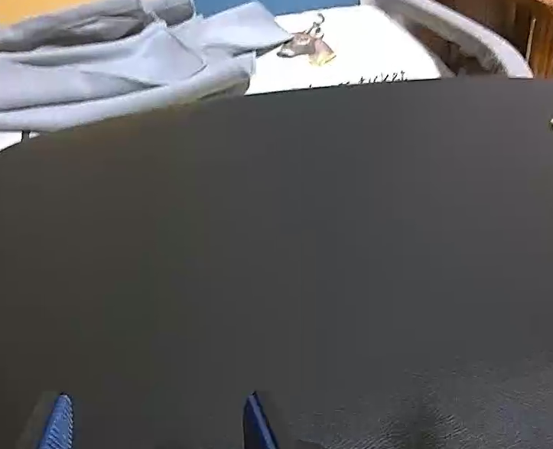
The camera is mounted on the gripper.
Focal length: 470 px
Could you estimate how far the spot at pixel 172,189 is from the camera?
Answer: 33.3 centimeters
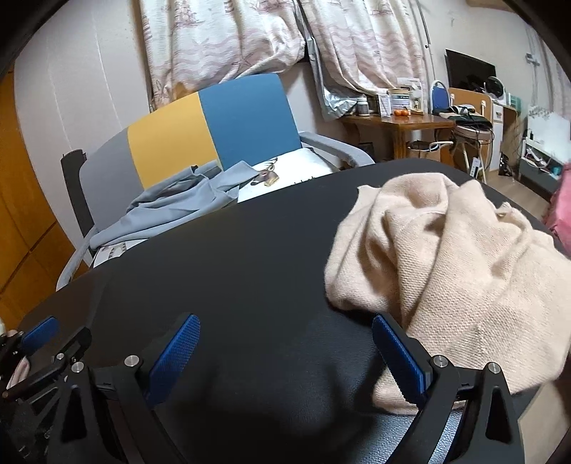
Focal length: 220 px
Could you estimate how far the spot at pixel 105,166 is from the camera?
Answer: 71.0 centimeters
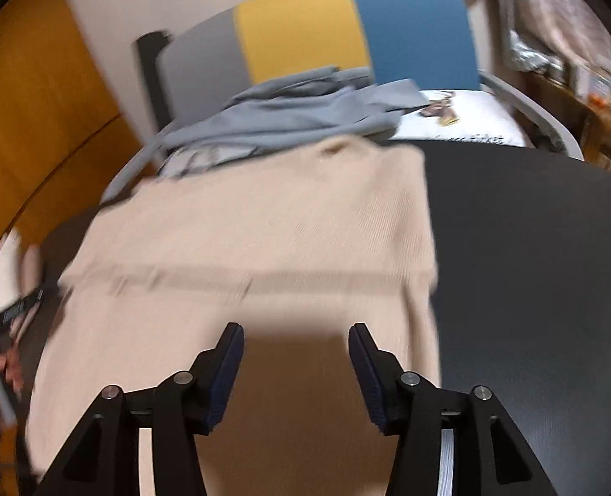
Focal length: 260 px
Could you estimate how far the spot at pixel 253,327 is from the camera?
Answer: 16.7 centimeters
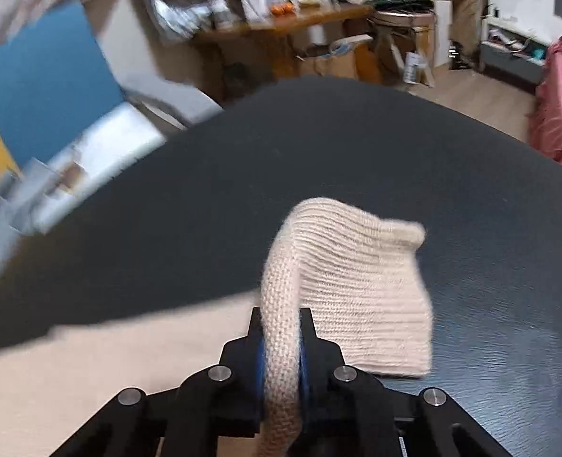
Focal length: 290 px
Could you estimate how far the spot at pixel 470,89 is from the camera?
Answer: 132.0 centimeters
